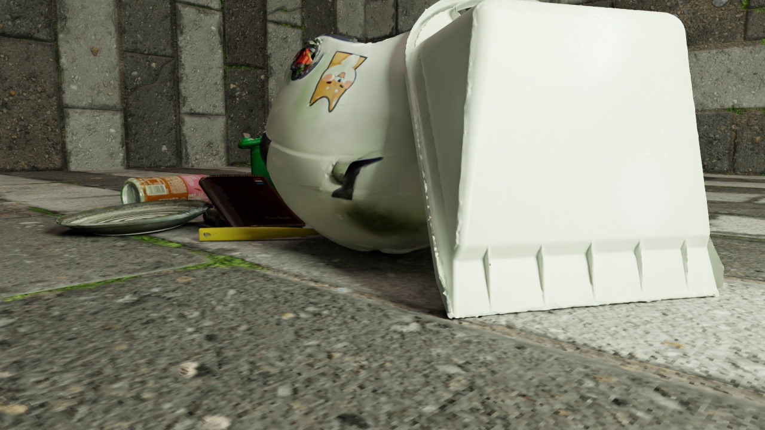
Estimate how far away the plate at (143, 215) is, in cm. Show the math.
Edge pixels: (57, 223), (211, 206)
True size ≈ 19.6 cm
Apparent size = √((211 - 57)² + (223 - 206)²) = 155 px
Focal length ≈ 550 px
Distance = focal length · true size / apparent size = 550 · 19.6 / 155 = 69.5 cm
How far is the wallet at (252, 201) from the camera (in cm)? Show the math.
Edge pixels: (199, 181), (304, 224)
True size ≈ 14.6 cm
Apparent size = √((304 - 199)² + (224 - 181)²) = 113 px
Distance = focal length · true size / apparent size = 550 · 14.6 / 113 = 71.1 cm
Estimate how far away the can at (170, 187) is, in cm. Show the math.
Edge pixels: (120, 195), (205, 192)
True size ≈ 13.7 cm
Apparent size = √((205 - 120)² + (195 - 192)²) = 85 px
Distance = focal length · true size / apparent size = 550 · 13.7 / 85 = 88.6 cm
